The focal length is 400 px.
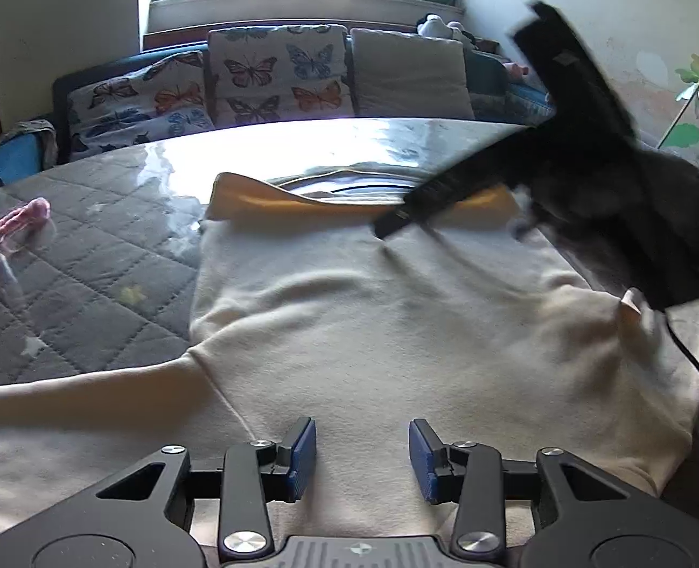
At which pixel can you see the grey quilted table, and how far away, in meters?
[75, 281], 0.248 meters

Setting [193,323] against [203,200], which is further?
[203,200]

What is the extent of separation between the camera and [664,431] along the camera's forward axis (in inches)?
6.48

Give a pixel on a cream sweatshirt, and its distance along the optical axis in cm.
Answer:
[360, 324], 23.1 cm

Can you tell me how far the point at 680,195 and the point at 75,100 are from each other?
1883 mm

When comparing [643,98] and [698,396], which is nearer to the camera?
[698,396]

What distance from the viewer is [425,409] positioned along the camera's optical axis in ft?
0.600

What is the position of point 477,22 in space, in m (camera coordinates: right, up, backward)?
(0.861, 1.867, -2.262)

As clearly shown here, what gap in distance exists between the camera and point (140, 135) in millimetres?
1304

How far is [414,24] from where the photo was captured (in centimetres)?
231.1

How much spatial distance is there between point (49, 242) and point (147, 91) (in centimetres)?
141.5

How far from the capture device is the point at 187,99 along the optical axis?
143.4 centimetres

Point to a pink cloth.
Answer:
(26, 216)

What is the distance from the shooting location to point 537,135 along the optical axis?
0.194 m

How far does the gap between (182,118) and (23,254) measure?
133.0cm

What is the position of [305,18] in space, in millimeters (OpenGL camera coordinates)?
(-283, 1674, -2088)

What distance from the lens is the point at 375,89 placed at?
170.7 cm

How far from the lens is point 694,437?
17.1 cm

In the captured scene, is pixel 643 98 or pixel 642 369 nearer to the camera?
pixel 642 369

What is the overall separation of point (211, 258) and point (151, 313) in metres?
0.062
